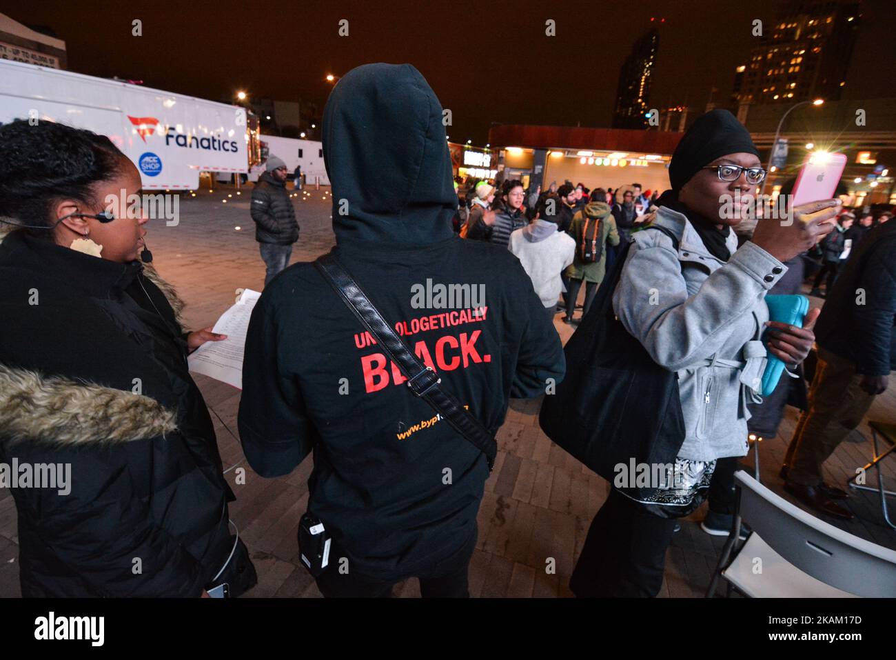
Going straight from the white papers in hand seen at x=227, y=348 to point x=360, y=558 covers 49.9 cm.
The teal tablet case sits 97.6 cm from the camera.
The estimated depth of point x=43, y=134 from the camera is 73.1 cm.
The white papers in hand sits 100.2 cm from the camera.
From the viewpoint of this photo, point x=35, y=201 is 74.5 cm away.
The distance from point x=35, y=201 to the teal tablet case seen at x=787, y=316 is 131.8 cm.
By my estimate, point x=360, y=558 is 77.2 cm from the camera.
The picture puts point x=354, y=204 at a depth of 68.0 cm.
